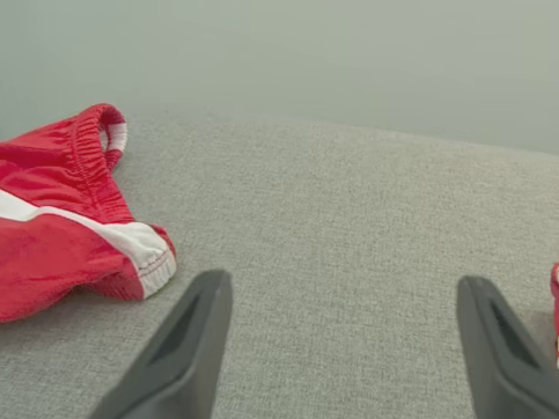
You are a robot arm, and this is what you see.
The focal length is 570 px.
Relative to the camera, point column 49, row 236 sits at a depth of 24.8 centimetres.
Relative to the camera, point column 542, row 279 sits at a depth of 30.6 centimetres.
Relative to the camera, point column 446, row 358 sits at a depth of 25.3 centimetres.
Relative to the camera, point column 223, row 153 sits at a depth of 43.4 centimetres.
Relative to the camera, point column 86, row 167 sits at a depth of 36.0 centimetres.
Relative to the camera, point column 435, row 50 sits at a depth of 81.4 centimetres.
